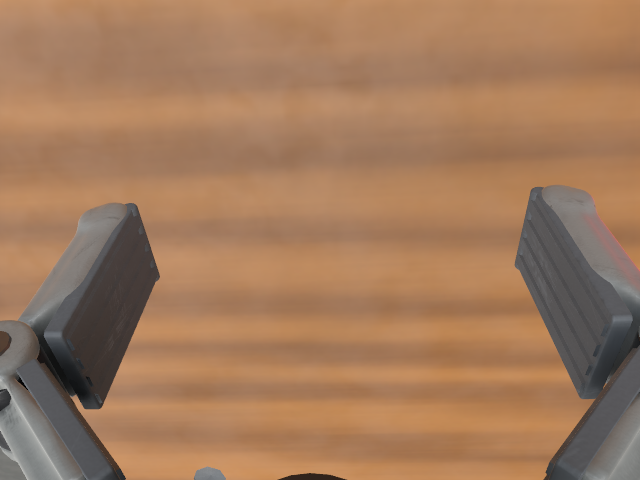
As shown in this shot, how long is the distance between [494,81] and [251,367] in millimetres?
220

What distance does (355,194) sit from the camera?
25.1cm

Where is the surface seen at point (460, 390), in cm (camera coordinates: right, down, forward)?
(9.2, 9.8, 34.2)

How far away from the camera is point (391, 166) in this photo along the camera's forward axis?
241mm

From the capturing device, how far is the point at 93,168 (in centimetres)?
24.5

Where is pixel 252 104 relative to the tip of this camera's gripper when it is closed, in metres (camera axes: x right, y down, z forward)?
(-0.032, -0.056, 0.088)

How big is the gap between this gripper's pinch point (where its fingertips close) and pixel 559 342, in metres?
0.059

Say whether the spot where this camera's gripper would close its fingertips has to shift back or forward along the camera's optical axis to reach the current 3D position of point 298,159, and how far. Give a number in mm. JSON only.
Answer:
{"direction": "forward", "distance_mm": 103}

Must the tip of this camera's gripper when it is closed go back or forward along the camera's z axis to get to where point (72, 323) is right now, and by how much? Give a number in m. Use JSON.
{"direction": "back", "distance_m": 0.036}

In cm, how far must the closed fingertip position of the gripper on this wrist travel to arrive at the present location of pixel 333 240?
13.2

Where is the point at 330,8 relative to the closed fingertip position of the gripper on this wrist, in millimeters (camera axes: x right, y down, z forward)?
(1, -86, 63)

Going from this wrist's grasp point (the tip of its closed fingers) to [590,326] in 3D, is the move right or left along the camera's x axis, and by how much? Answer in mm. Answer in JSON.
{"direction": "right", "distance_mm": 49}

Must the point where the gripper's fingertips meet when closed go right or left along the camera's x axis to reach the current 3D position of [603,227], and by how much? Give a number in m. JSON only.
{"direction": "right", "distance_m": 0.058}

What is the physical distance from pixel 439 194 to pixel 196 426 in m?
0.247

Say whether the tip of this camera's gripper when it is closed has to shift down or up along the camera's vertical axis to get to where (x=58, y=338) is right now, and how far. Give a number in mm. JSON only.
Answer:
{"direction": "down", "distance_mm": 20}

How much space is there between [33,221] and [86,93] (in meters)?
0.082

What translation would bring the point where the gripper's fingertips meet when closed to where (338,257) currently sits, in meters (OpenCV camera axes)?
(0.006, 0.011, 0.139)

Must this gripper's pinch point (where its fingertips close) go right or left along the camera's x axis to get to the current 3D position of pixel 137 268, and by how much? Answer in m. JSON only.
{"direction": "left", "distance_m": 0.049}

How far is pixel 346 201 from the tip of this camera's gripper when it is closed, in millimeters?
118

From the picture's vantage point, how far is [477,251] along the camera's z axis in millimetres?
270
